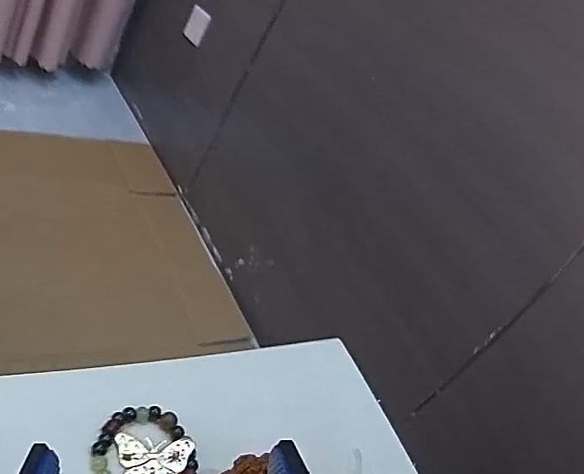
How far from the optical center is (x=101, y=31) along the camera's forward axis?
1481mm

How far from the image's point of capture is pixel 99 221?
3.539 feet

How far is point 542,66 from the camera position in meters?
0.645

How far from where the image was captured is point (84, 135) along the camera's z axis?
52.04 inches

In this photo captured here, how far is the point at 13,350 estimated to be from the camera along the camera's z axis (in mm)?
734

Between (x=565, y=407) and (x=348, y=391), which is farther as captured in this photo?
(x=565, y=407)

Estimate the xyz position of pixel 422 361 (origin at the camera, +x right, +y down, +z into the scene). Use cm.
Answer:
(20.4, 17.9, 76.4)

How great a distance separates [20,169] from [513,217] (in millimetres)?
1013

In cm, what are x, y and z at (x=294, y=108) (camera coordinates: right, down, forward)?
(1.3, -25.2, 101.2)

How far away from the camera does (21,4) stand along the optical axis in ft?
4.098

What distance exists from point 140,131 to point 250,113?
515 millimetres

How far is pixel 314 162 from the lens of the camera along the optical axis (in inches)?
37.92

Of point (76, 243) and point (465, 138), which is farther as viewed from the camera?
point (76, 243)

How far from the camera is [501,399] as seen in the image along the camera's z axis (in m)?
0.659

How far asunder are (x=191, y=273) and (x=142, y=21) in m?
0.907

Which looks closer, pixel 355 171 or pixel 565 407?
pixel 565 407

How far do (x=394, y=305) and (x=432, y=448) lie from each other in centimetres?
22.8

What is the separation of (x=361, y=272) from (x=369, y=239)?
0.185 feet

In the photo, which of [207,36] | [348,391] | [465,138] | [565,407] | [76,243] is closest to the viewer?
[348,391]

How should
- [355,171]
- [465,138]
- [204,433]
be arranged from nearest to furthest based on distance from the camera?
[204,433], [465,138], [355,171]

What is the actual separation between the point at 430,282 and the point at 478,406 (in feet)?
0.635

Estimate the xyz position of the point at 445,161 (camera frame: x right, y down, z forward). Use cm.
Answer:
(23.4, -11.6, 76.1)

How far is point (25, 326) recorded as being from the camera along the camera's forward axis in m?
0.781
